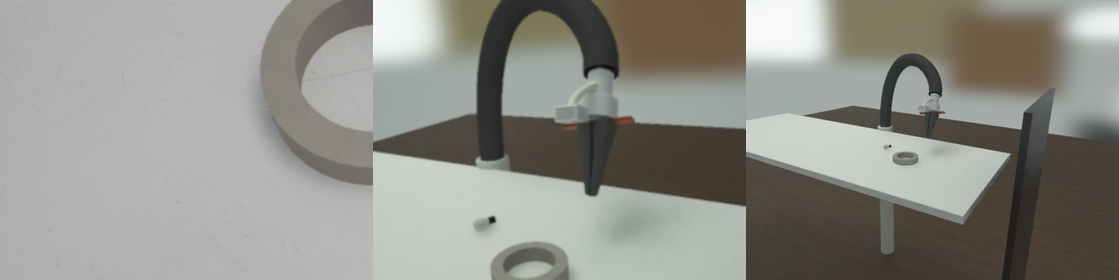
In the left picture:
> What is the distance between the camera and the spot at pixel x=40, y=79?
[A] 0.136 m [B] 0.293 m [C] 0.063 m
B
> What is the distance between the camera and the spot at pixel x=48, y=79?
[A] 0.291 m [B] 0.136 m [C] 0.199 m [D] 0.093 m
A
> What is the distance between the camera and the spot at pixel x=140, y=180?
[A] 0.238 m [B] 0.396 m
A
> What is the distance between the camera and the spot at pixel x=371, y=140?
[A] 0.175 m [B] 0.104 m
A
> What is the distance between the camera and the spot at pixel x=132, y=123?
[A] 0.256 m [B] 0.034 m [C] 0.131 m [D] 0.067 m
A
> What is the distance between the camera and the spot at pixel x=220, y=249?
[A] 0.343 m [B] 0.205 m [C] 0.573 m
B
